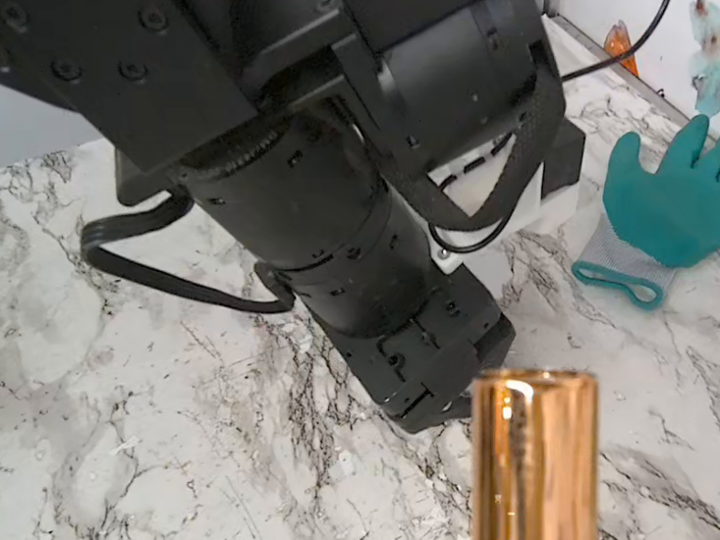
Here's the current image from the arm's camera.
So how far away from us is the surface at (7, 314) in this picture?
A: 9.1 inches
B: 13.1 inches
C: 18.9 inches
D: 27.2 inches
C: 18.9 inches
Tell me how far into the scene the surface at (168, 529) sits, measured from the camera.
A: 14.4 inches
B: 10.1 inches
A: 14.4 inches
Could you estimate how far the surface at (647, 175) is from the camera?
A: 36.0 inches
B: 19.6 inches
B: 19.6 inches
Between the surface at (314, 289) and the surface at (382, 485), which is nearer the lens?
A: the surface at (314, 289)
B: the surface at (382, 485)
A: the surface at (314, 289)
